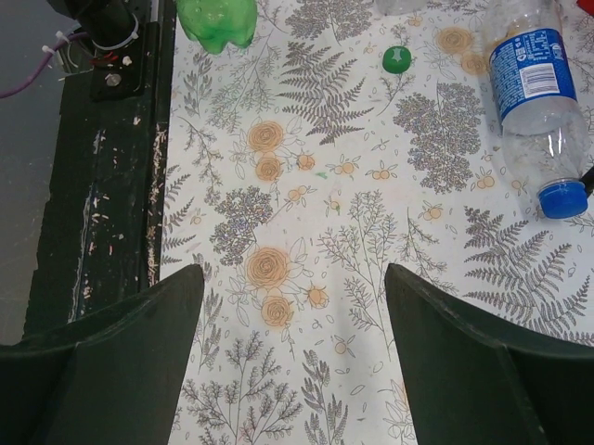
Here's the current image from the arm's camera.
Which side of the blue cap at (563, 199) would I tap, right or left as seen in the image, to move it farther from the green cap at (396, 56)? left
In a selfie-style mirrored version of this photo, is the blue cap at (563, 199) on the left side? yes
